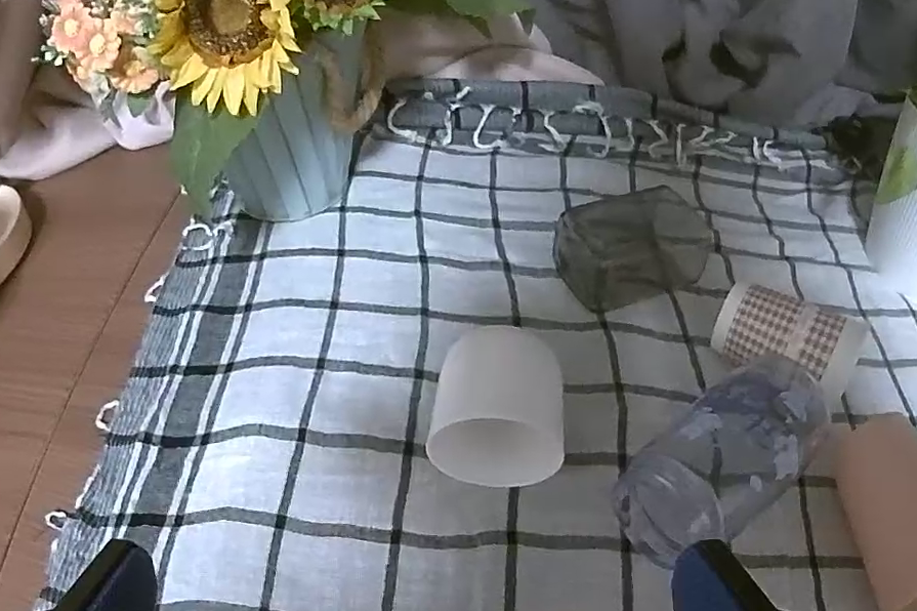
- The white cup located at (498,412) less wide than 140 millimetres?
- yes
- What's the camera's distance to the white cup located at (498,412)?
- Roughly 28.7 centimetres from the viewpoint.
